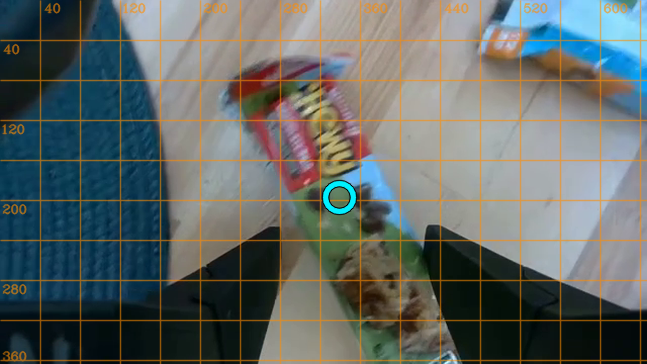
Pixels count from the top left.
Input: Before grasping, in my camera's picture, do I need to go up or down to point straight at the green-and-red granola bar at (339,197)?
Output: up
